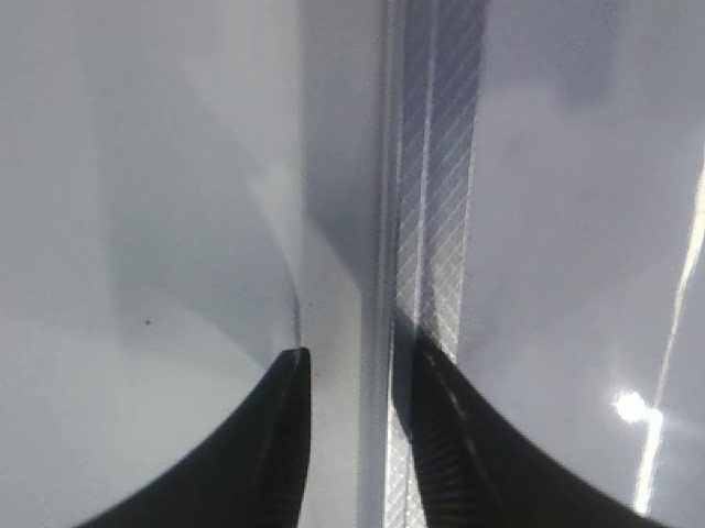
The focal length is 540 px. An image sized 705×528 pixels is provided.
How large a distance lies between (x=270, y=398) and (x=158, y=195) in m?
0.049

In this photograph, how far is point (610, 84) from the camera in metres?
0.120

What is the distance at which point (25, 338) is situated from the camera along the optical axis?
0.117m

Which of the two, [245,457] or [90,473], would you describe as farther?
[90,473]

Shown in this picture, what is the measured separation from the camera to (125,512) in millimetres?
62

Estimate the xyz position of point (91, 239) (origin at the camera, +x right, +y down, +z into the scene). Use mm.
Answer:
(-54, -1, 113)

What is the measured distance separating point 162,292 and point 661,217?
119 mm

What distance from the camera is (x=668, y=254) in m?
0.138

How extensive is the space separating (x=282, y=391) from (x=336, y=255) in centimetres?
3.7

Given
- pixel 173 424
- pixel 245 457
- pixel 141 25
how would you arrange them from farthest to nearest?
1. pixel 173 424
2. pixel 141 25
3. pixel 245 457

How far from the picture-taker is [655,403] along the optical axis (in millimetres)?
154

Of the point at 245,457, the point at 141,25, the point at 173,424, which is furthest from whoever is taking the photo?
the point at 173,424

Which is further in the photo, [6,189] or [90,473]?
[90,473]

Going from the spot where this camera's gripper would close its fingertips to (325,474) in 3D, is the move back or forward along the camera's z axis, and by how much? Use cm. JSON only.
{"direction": "forward", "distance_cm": 2.3}

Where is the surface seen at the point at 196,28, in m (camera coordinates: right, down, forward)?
(-0.030, -0.041, 0.103)

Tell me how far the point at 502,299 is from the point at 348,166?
52mm

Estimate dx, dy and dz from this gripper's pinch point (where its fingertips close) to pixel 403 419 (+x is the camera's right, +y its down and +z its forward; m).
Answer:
(0.010, 0.008, 0.015)

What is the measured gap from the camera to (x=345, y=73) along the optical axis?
110 mm

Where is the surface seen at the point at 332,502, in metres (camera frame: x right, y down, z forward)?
(-0.006, 0.069, 0.147)

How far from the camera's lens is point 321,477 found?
143 mm

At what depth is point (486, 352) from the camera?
138mm

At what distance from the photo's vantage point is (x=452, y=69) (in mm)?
113

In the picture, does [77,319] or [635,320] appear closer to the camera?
[77,319]

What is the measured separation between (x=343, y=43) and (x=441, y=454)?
7.9 centimetres

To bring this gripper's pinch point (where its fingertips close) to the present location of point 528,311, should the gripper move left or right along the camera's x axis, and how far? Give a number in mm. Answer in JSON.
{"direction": "right", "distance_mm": 41}

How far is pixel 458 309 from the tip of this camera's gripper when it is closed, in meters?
0.033

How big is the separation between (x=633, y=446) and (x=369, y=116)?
4.86 inches
